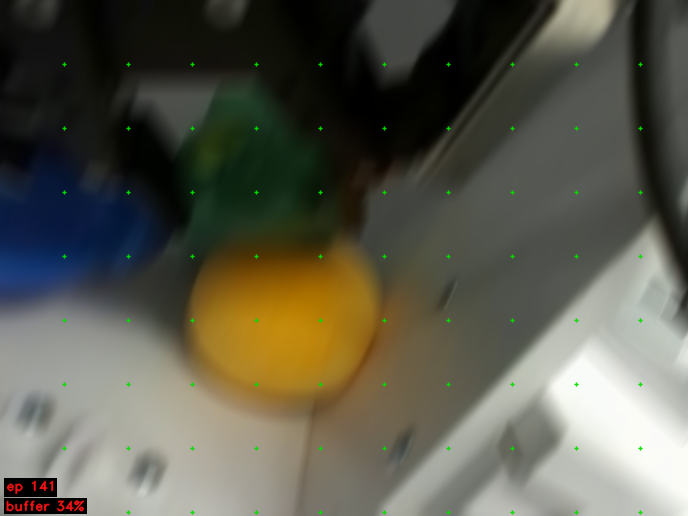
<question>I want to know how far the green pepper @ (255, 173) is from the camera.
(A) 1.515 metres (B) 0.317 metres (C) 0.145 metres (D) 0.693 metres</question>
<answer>C</answer>
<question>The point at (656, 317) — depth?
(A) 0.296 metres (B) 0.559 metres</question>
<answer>A</answer>
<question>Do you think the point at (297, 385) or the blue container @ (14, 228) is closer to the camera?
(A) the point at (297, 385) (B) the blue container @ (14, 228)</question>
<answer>B</answer>
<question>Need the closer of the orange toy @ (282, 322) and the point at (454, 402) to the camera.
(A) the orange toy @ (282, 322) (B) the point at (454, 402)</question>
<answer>B</answer>
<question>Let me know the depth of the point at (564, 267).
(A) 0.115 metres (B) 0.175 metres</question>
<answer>A</answer>
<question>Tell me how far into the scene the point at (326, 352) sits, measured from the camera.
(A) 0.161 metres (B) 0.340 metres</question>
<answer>A</answer>
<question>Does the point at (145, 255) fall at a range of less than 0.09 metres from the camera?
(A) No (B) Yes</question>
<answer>A</answer>
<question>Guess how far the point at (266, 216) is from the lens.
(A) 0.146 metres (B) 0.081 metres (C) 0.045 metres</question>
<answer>A</answer>
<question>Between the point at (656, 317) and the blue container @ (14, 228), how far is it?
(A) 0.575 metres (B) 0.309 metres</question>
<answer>B</answer>
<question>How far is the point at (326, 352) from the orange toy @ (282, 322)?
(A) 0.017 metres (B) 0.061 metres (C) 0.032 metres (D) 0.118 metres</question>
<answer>A</answer>
